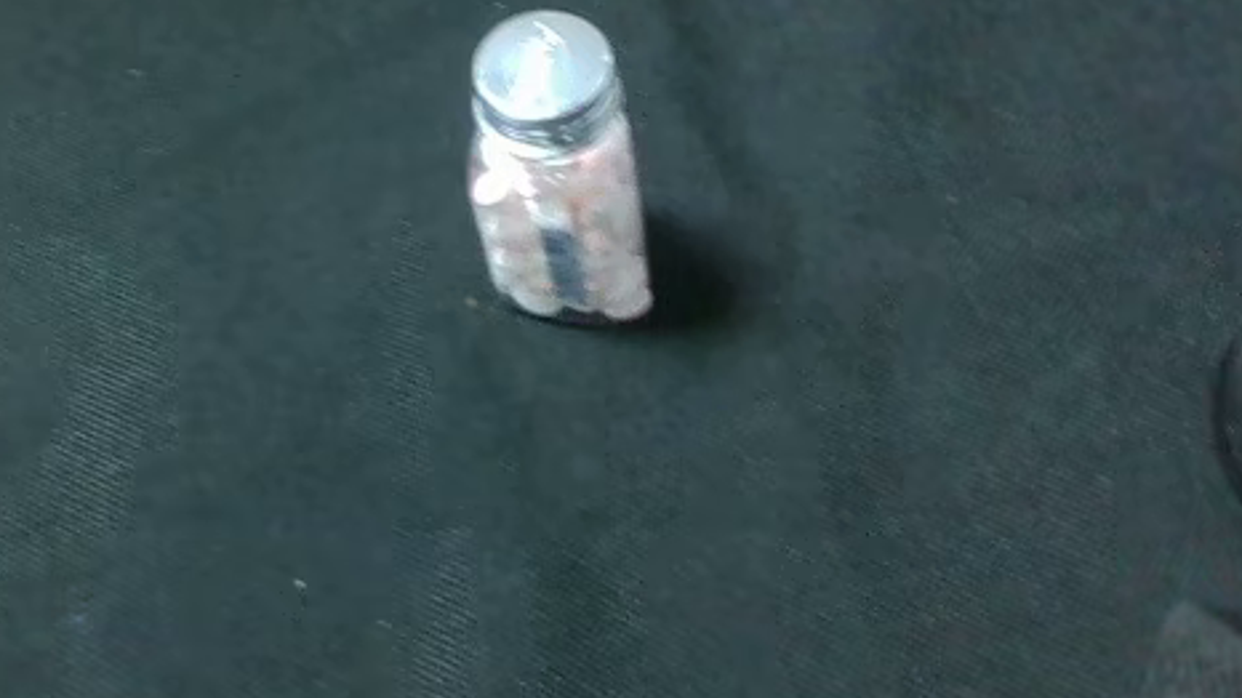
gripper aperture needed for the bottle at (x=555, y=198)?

4.0 cm

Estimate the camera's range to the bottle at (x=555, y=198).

37.1 cm

